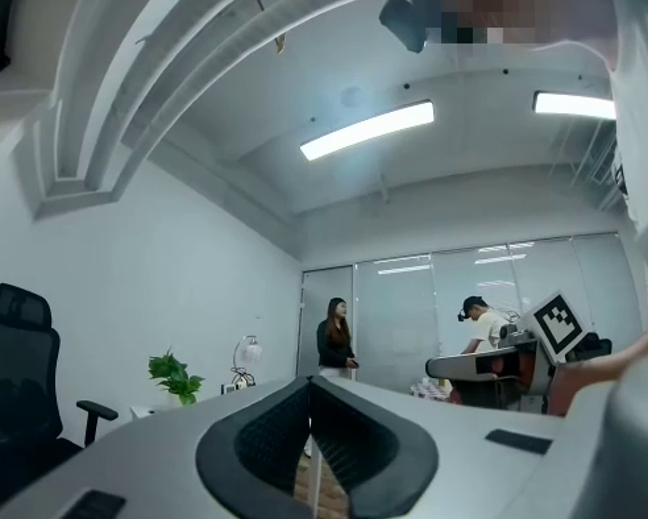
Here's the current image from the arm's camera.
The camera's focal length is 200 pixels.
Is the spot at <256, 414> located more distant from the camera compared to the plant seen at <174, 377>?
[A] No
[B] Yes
[A] No
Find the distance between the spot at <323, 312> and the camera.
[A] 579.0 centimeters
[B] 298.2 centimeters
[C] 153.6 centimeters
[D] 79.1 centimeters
[B] 298.2 centimeters
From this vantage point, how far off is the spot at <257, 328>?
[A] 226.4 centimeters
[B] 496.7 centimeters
[A] 226.4 centimeters
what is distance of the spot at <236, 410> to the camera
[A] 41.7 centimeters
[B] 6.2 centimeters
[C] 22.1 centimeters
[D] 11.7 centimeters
[B] 6.2 centimeters
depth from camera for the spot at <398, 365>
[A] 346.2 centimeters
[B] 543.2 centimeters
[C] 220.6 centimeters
[C] 220.6 centimeters
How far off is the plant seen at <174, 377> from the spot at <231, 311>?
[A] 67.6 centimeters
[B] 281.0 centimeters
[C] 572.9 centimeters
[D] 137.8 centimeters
[D] 137.8 centimeters
